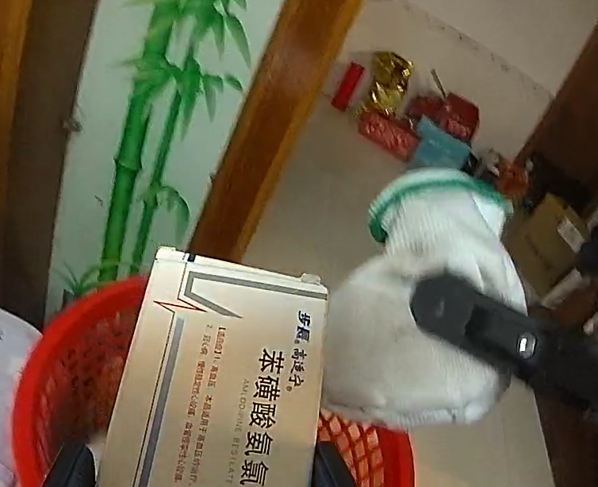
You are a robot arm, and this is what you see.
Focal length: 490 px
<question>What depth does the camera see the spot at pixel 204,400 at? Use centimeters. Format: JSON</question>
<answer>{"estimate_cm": 10.9}</answer>
